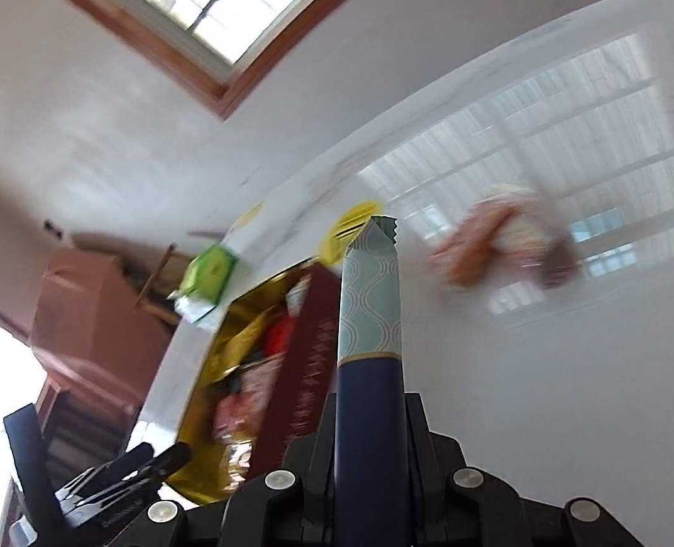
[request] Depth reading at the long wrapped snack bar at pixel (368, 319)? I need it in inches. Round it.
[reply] 4 inches
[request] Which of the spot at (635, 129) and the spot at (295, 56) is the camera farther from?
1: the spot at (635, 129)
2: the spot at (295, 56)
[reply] 2: the spot at (295, 56)
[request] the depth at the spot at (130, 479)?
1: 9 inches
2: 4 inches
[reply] 1: 9 inches
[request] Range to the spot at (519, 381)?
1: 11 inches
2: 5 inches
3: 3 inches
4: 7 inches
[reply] 4: 7 inches
